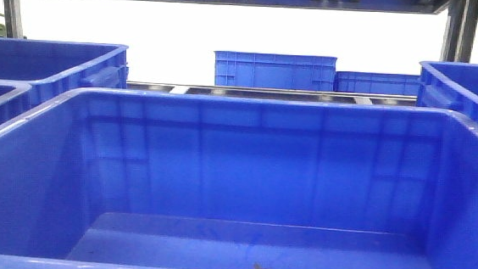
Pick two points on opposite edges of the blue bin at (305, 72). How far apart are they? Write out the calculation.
Physical size ≈ 41.5 cm
Opposite edges: (215, 67), (334, 74)
Size in pixels = √((334 − 215)² + (74 − 67)²) = 119 px
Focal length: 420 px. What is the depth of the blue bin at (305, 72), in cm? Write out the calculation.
Depth = focal length × physical size / size in pixels = 420 × 41.5 / 119 = 146.5 cm
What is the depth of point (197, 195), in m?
0.519
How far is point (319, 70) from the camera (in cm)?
145.1
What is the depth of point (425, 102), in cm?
68.1
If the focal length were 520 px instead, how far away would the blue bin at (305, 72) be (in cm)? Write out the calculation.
Depth = focal length × physical size / size in pixels = 520 × 41.5 / 119 = 181.3 cm
